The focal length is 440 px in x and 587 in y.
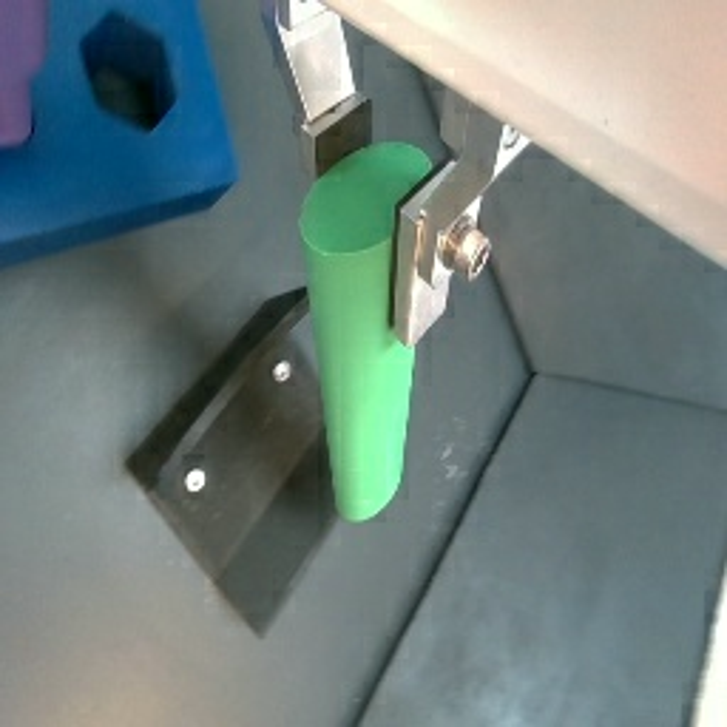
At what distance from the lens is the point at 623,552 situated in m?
0.40

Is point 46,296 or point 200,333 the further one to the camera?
point 200,333

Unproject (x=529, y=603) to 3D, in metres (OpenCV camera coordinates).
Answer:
(0.148, 0.153, 0.374)

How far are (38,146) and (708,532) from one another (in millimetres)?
548

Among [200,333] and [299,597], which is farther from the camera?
[299,597]

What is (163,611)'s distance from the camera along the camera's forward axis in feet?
0.86

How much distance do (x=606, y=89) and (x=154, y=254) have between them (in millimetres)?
255

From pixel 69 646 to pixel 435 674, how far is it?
255mm

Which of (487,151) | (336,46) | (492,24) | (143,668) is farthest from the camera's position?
(143,668)

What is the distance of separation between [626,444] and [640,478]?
0.03 m

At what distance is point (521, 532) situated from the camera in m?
0.40

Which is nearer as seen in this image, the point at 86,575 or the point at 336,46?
the point at 336,46

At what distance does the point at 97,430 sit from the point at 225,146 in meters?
0.14

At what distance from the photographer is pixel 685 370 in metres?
0.45

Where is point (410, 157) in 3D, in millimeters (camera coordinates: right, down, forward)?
(17, -47, 135)

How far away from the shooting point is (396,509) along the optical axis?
1.211 ft

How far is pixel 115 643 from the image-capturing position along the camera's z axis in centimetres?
24.8

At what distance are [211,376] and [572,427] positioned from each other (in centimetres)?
36.0

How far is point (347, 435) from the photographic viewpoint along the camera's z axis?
0.581 ft

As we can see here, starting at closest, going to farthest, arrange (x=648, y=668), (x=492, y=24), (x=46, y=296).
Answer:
(x=492, y=24)
(x=46, y=296)
(x=648, y=668)

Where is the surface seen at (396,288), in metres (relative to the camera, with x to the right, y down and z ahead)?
(0.011, -0.016, 0.124)

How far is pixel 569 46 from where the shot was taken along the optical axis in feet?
0.21

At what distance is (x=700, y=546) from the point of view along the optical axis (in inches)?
15.82
